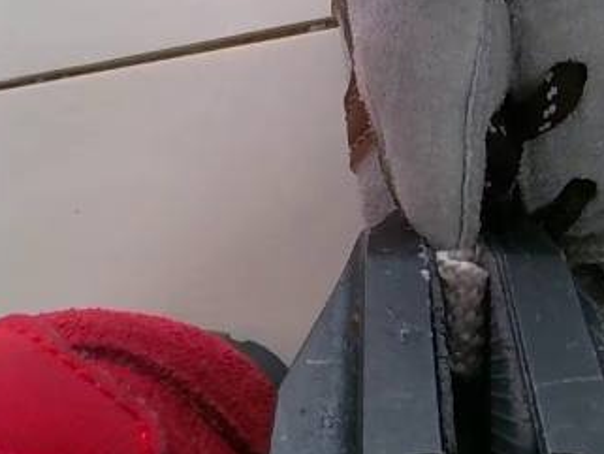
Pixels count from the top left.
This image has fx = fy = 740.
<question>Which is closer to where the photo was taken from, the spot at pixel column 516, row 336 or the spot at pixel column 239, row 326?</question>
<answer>The spot at pixel column 516, row 336</answer>
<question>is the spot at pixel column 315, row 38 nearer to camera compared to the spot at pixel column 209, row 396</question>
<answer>No</answer>
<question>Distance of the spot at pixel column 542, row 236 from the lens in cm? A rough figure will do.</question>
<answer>~8 cm</answer>
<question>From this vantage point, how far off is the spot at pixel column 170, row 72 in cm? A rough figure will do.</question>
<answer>~13 cm</answer>
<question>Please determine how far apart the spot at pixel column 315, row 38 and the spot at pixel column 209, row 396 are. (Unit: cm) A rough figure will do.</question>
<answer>~7 cm</answer>
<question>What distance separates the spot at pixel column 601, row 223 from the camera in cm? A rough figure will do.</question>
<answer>~9 cm</answer>
